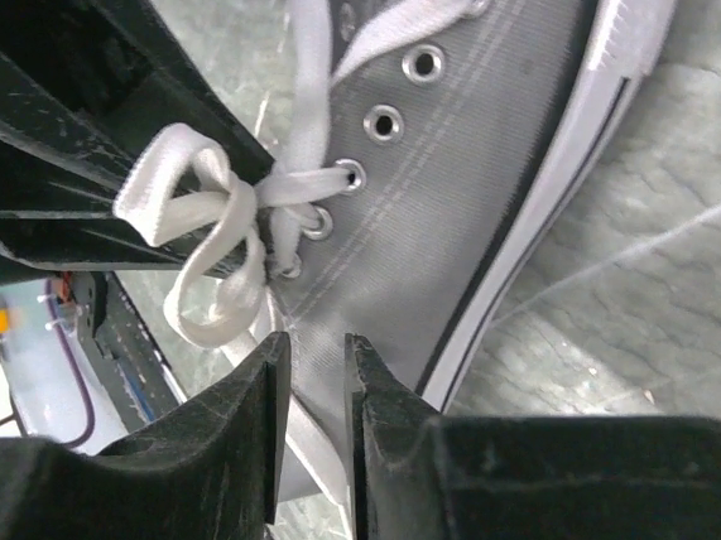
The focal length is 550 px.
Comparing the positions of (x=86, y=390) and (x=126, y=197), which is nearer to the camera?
(x=126, y=197)

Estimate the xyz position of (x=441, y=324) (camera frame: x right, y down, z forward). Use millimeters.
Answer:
(22, 15, 155)

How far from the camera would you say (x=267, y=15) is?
0.23 meters

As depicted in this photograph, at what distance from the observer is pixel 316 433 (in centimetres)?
16.6

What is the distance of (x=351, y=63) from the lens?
4.92 inches

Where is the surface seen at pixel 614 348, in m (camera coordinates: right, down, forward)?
(0.068, 0.021, 0.150)

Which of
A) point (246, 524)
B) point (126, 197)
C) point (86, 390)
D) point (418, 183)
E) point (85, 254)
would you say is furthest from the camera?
point (86, 390)

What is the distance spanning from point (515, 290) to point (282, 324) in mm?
72

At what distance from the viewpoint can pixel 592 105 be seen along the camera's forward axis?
0.405 feet

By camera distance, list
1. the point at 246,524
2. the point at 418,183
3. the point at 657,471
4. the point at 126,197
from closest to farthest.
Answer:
the point at 657,471
the point at 246,524
the point at 126,197
the point at 418,183

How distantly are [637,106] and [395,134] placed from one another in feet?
0.19

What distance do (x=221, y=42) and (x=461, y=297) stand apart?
0.18 m

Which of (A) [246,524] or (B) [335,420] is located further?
(B) [335,420]

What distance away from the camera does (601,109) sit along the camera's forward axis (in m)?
0.12

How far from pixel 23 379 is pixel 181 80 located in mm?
812

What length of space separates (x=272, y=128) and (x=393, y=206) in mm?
121

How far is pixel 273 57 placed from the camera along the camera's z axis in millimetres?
233

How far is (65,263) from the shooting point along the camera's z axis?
6.25 inches

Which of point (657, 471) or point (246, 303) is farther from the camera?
point (246, 303)

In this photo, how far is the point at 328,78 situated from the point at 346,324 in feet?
0.22

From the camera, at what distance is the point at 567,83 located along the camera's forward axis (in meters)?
0.12

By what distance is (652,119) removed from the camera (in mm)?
133

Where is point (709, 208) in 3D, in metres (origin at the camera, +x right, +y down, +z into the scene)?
(0.080, -0.014, 0.129)
